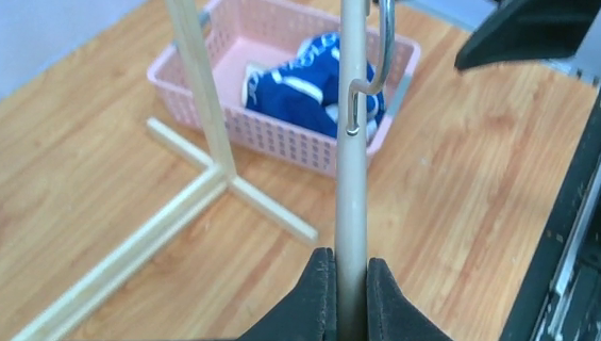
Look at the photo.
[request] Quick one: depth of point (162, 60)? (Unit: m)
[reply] 0.596 m
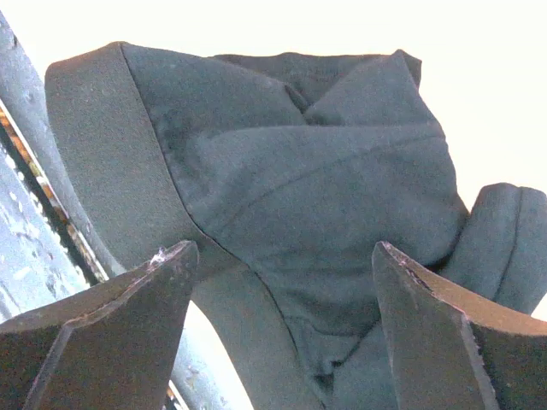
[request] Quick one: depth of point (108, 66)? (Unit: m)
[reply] 0.144 m
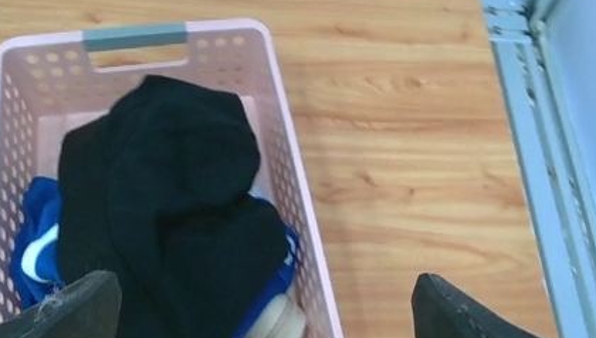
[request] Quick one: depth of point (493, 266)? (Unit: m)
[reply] 0.494 m
